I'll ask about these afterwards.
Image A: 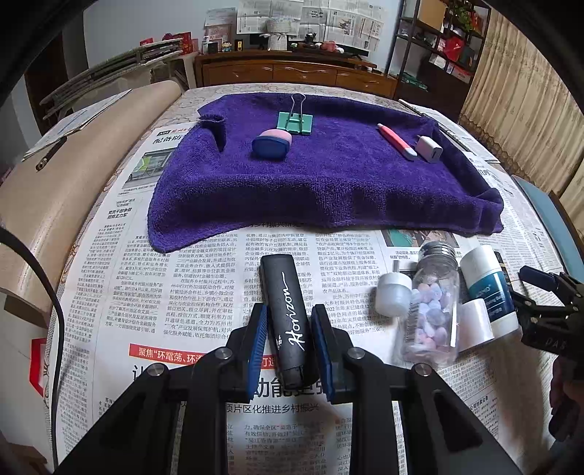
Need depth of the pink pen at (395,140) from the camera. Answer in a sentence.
Relative to the camera, the pink pen at (395,140) sits at a depth of 9.6 inches.
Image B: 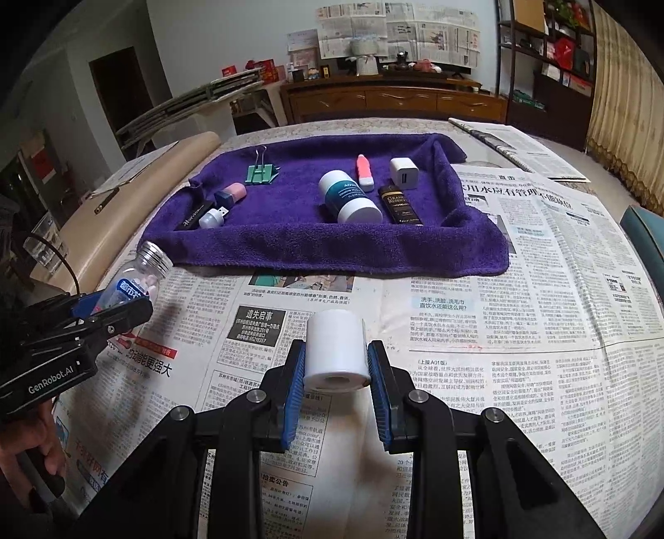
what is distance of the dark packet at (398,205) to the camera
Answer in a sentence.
Relative to the camera, the dark packet at (398,205) sits at a depth of 8.9 inches.
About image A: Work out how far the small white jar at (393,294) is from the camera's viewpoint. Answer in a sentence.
Looking through the camera, the small white jar at (393,294) is about 4.5 inches away.
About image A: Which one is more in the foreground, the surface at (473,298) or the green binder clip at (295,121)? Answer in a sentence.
Weighing the surface at (473,298) against the green binder clip at (295,121) for camera distance, the nearer is the surface at (473,298).
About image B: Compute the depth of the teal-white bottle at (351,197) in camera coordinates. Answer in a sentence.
The distance between the lens and the teal-white bottle at (351,197) is 7.9 inches.
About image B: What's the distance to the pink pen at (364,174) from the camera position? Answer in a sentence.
The camera is separated from the pink pen at (364,174) by 10.5 inches.
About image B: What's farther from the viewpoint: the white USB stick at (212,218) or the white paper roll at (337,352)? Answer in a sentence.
Ranking the white USB stick at (212,218) and the white paper roll at (337,352) by depth, the farther comes out as the white USB stick.
